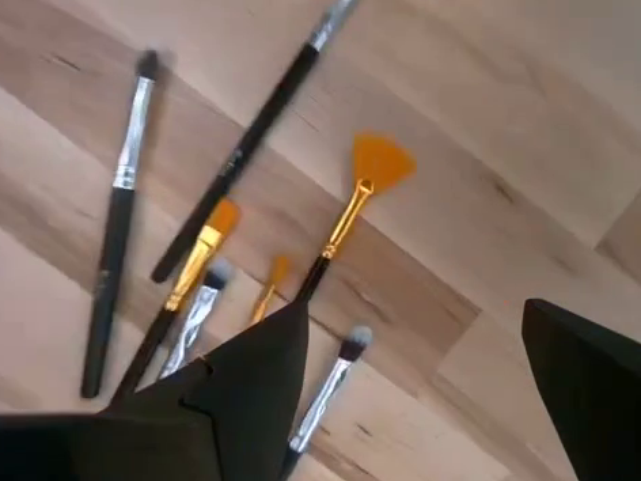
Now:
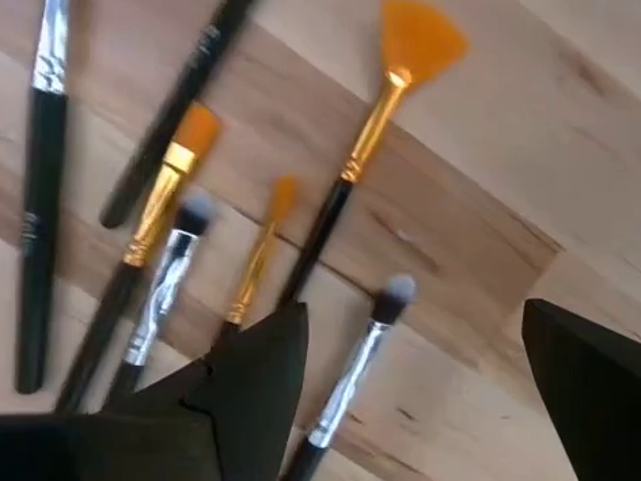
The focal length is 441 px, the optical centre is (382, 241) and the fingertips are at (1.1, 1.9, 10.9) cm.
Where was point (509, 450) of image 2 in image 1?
[441, 461]
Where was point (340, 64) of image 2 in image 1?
[325, 176]
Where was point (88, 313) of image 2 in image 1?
[137, 343]
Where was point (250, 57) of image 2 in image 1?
[264, 169]
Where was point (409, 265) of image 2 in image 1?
[369, 319]
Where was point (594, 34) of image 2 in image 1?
[505, 162]
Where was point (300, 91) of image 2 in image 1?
[297, 194]
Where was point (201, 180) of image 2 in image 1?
[224, 252]
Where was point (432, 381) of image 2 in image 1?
[383, 405]
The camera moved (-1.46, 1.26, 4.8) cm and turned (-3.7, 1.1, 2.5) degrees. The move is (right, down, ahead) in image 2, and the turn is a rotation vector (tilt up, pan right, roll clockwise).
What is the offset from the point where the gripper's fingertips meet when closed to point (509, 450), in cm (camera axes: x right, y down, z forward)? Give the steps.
In image 1: (441, 461)
Lens distortion: small
With the camera's turn undone = (441, 461) rotated by (3.7, -1.1, -2.5) degrees = (439, 424)
Shift in x = 439 - 509 = -70 px
Pixels from centre = 439 - 382 = 57 px
Depth = (focal length * move right - pixels from centre * move ahead) / shift = (441 * (-1.46) - 57 * 4.8) / (-70) = (-643.86 - 273.6) / (-70) = -917.46 / (-70) = 13.1 cm
Right of the camera = (x - centre x) * depth / focal length = (509 - 382) * 13.1 / 441 = 3.8 cm
Down from the camera = (y - centre y) * depth / focal length = (450 - 241) * 13.1 / 441 = 6.2 cm
From the fingertips = (right, down, depth) - fingertips = (3.8, 6.2, 13.1) - (1.1, 1.9, 10.9) = (2.7, 4.3, 2.2) cm
Is that point where the fingertips would close? no
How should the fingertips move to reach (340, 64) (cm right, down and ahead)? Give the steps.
In image 1: (325, 176)
Lens distortion: small
With the camera's turn undone = (325, 176) rotated by (3.7, -1.1, -2.5) degrees = (312, 149)
Shift in y = 149 - 64 = 85 px
Pixels from centre = 149 - 241 = -92 px
Depth = (focal length * move down - pixels from centre * move ahead) / shift = (441 * 1.26 - (-92) * 4.8) / 85 = (555.66 - (-441.6)) / 85 = 997.26 / 85 = 11.7 cm
Right of the camera = (x - centre x) * depth / focal length = (340 - 382) * 11.7 / 441 = -1.1 cm
Down from the camera = (y - centre y) * depth / focal length = (64 - 241) * 11.7 / 441 = -4.7 cm
From the fingertips = (right, down, depth) - fingertips = (-1.1, -4.7, 11.7) - (1.1, 1.9, 10.9) = (-2.2, -6.6, 0.8) cm
Is that point where the fingertips would close? no
